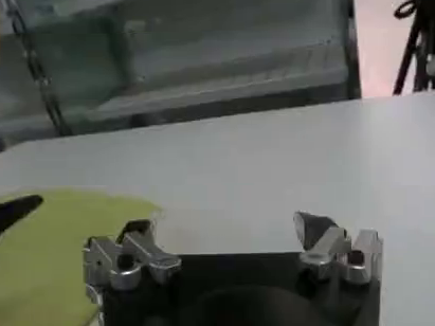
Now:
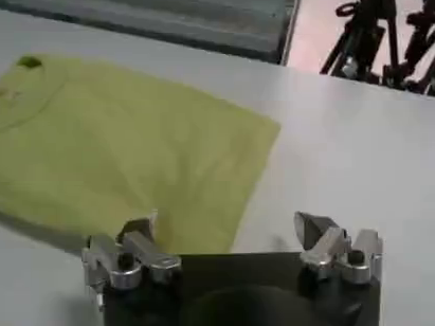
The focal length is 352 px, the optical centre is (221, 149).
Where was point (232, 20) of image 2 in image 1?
[292, 63]
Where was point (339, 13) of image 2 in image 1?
[399, 15]
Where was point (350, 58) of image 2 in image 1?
[430, 56]
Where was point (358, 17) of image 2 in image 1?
[423, 13]
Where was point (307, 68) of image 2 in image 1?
[381, 80]
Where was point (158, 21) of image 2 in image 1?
[224, 90]
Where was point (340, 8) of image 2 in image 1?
[398, 10]
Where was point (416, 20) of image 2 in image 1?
out of view
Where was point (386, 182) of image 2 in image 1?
out of view
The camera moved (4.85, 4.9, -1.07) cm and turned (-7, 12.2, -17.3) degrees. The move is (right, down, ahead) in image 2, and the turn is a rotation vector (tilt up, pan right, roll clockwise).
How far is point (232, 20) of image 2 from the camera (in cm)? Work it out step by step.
Same point in image 1: (292, 63)
Lens distortion: small
Corrected for the turn = (292, 63) rotated by (7, -12.2, 17.3) degrees = (247, 34)
Disparity in x = 247 - 232 = 15 px
Pixels from centre = 247 - 221 = 26 px
Depth = (focal length · move right - pixels from centre · move ahead) / disparity = (352 · 4.85 - 26 · (-1.07)) / 15 = (1707.2 - (-27.82)) / 15 = 1735.02 / 15 = 115.7 cm
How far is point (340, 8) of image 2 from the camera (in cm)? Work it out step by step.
Same point in image 1: (398, 10)
Lens distortion: small
Corrected for the turn = (398, 10) rotated by (7, -12.2, 17.3) degrees = (355, 20)
Disparity in x = 355 - 340 = 15 px
Pixels from centre = 355 - 221 = 134 px
Depth = (focal length · move right - pixels from centre · move ahead) / disparity = (352 · 4.85 - 134 · (-1.07)) / 15 = (1707.2 - (-143.38)) / 15 = 1850.58 / 15 = 123.4 cm
